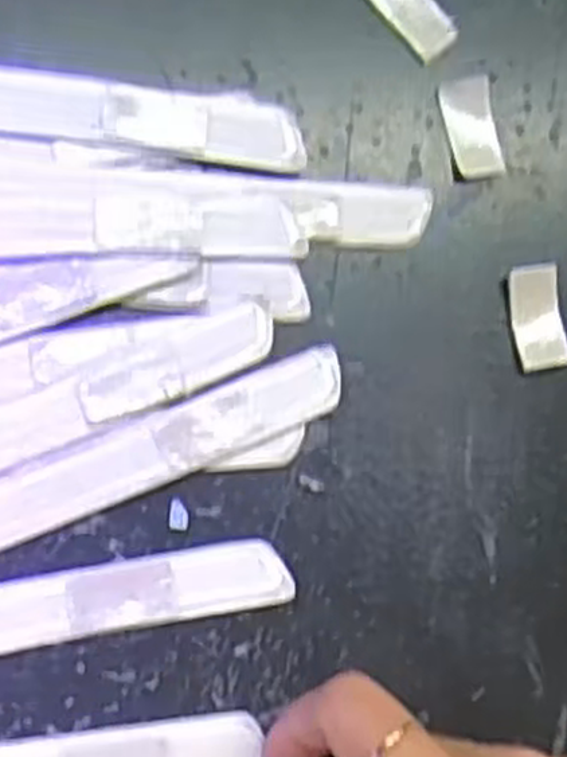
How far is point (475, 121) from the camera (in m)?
0.314
